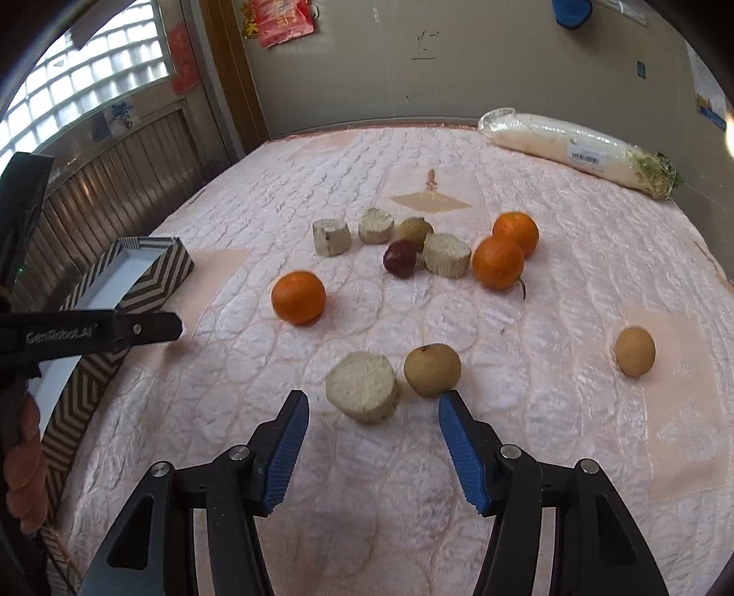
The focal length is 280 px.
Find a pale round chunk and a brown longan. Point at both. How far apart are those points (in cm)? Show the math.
Pale round chunk: at (363, 387), depth: about 11.6 cm
Brown longan: at (432, 370), depth: about 11.6 cm
Difference across the image: about 3.0 cm
Depth difference = 11.6 - 11.6 = 0.0 cm
Distance = sqrt(difference across the image^2 + depth difference^2) = sqrt(3.0^2 + 0.0^2) = 3.0 cm
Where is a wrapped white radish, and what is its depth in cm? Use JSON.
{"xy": [578, 148], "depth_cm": 24.1}
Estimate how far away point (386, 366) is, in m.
0.120
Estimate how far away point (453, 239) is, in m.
0.176
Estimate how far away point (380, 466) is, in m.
0.110
